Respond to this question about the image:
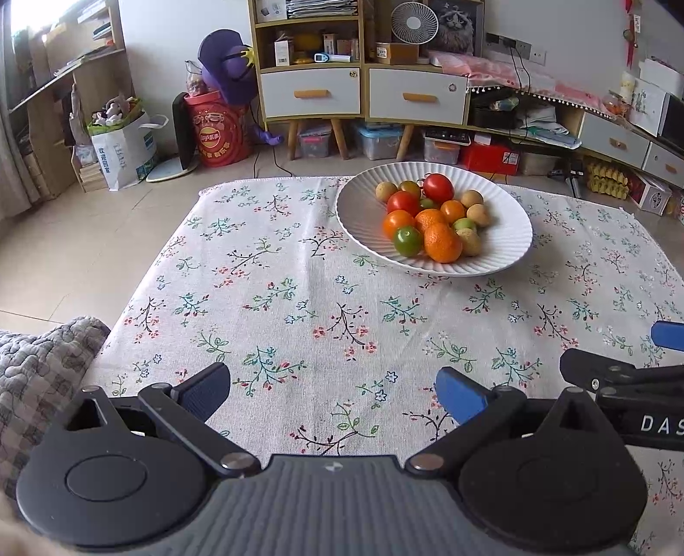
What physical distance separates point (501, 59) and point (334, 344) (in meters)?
1.443

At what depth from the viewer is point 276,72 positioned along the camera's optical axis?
95.4cm

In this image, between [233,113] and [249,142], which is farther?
[249,142]

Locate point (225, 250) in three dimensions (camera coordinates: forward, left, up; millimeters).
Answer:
(338, 128, 32)

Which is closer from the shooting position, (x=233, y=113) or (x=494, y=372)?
(x=494, y=372)

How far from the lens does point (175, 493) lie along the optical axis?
43 mm

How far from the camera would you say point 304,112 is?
106.6cm

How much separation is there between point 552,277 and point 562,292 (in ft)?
0.077

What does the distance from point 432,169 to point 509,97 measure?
91.5 cm

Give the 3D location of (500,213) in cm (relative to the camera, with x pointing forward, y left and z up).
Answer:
(32.4, -17.7, 7.3)

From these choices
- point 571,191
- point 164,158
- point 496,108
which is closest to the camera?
point 496,108

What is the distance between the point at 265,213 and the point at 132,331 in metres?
0.212

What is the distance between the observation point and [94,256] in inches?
35.35

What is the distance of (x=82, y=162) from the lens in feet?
3.829

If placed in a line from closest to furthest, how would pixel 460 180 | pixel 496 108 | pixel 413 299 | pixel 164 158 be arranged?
pixel 413 299, pixel 460 180, pixel 496 108, pixel 164 158

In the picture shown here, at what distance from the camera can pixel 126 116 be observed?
1.049 meters

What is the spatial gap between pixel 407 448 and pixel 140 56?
1791 millimetres

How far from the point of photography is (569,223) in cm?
37.3

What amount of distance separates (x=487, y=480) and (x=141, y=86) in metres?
1.822

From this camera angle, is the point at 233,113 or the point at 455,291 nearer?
the point at 455,291

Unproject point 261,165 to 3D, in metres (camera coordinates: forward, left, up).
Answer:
(1.213, 0.318, 0.453)

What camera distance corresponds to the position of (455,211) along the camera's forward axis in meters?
0.322

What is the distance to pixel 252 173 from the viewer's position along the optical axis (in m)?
1.176
